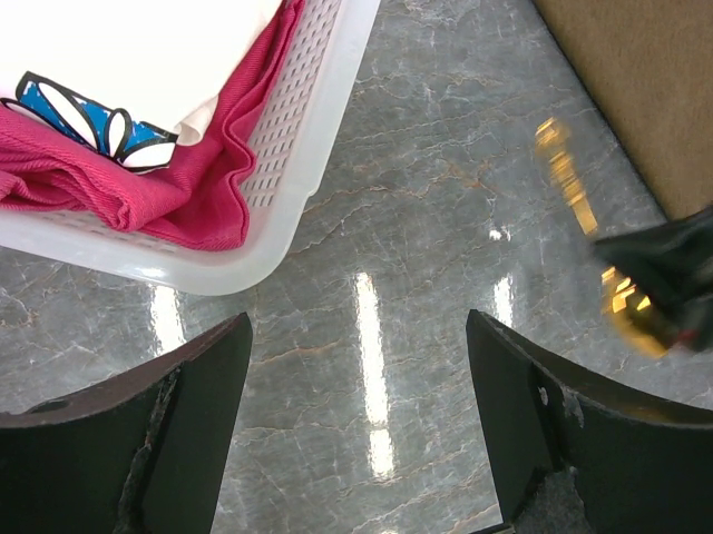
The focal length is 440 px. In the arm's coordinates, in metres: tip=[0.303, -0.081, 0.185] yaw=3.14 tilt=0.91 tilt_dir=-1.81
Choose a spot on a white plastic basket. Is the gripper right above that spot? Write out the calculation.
White plastic basket: pixel (295, 132)
Where the gripper would land: (292, 294)
Offset right in the picture: about -0.011 m
Offset up in the picture: about 0.088 m
Picture right, in the arm's axes = (cos(yaw), sin(yaw)) = (cos(3.14), sin(3.14)) = (-1.000, 0.002)
Picture up, in the arm's axes = (-sin(yaw), cos(yaw)) = (-0.002, -1.000)
Move = offset right * picture right + offset up * picture up = -0.011 * (-1.000, 0.002) + 0.088 * (-0.002, -1.000) = (0.011, -0.088) m
New position = tip + move = (0.303, -0.081) + (0.011, -0.088) = (0.314, -0.169) m
Distance to move = sqrt(0.011^2 + (-0.088)^2) = 0.089 m
Lined up (within 0.02 m)? 0.089 >= 0.02, so no
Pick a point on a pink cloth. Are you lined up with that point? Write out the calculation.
Pink cloth: pixel (189, 203)
Where the gripper would land: (292, 294)
Offset right in the picture: about -0.067 m
Offset up in the picture: about 0.059 m
Picture right, in the arm's axes = (cos(yaw), sin(yaw)) = (cos(3.14), sin(3.14)) = (-1.000, 0.002)
Picture up, in the arm's axes = (-sin(yaw), cos(yaw)) = (-0.002, -1.000)
Move = offset right * picture right + offset up * picture up = -0.067 * (-1.000, 0.002) + 0.059 * (-0.002, -1.000) = (0.067, -0.059) m
New position = tip + move = (0.303, -0.081) + (0.067, -0.059) = (0.370, -0.140) m
Distance to move = sqrt(0.067^2 + (-0.059)^2) = 0.089 m
Lined up (within 0.02 m)? 0.089 >= 0.02, so no
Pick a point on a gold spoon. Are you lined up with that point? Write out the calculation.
Gold spoon: pixel (652, 333)
Where the gripper would land: (292, 294)
Offset right in the picture: about 0.241 m
Offset up in the picture: about -0.029 m
Picture right, in the arm's axes = (cos(yaw), sin(yaw)) = (cos(3.14), sin(3.14)) = (-1.000, 0.002)
Picture up, in the arm's axes = (-sin(yaw), cos(yaw)) = (-0.002, -1.000)
Move = offset right * picture right + offset up * picture up = 0.241 * (-1.000, 0.002) + (-0.029) * (-0.002, -1.000) = (-0.241, 0.029) m
New position = tip + move = (0.303, -0.081) + (-0.241, 0.029) = (0.062, -0.052) m
Distance to move = sqrt((-0.241)^2 + 0.029^2) = 0.243 m
Lined up (within 0.02 m)? 0.243 >= 0.02, so no
